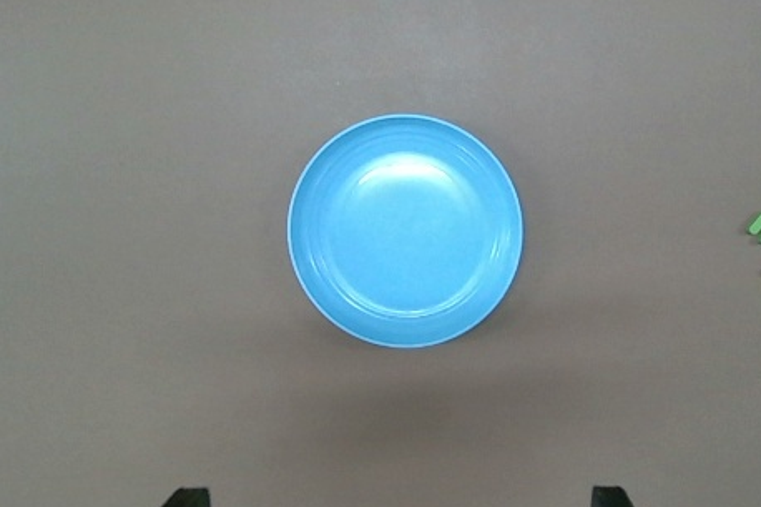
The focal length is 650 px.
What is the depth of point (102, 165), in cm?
55.2
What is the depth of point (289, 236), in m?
0.535
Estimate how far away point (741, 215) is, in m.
0.565
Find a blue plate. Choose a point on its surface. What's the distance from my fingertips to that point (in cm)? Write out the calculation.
Where the fingertips would meet: pixel (403, 501), depth ≈ 16.4 cm
Blue plate: pixel (402, 218), depth ≈ 55.6 cm
Ahead = object depth - fingertip depth = 55.6 - 16.4 = 39.2 cm
Right of the fingertips ≈ -2.5 cm
Down from the fingertips ≈ -9.6 cm
Total distance = √(ahead² + right² + down²) = √(39.2² + (-2.5)² + (-9.6)²) = 40.4 cm
